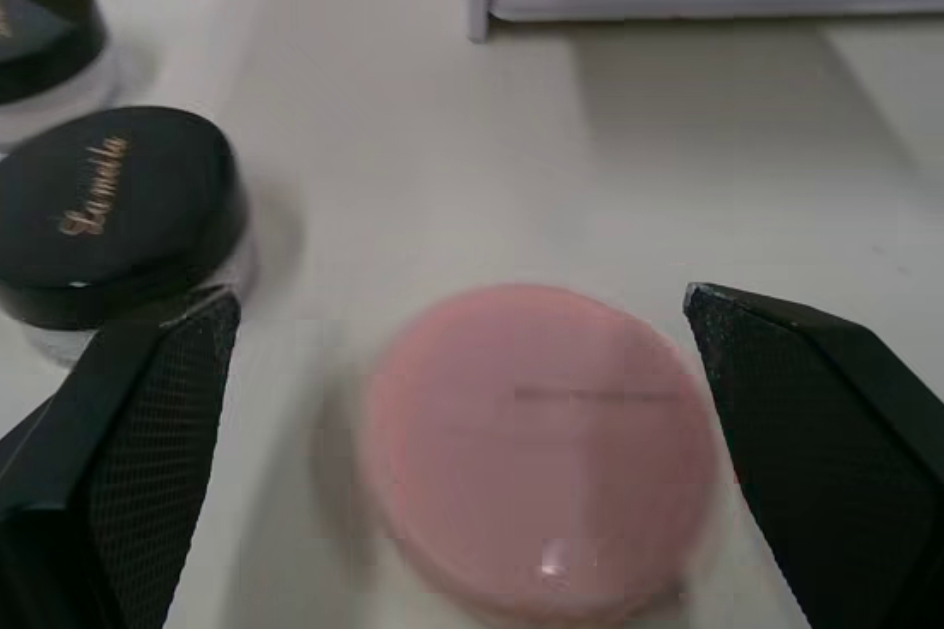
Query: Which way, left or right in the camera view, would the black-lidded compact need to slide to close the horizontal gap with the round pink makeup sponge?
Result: right
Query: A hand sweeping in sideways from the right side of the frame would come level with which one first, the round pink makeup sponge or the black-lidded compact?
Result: the round pink makeup sponge
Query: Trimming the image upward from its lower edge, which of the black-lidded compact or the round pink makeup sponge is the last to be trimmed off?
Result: the black-lidded compact
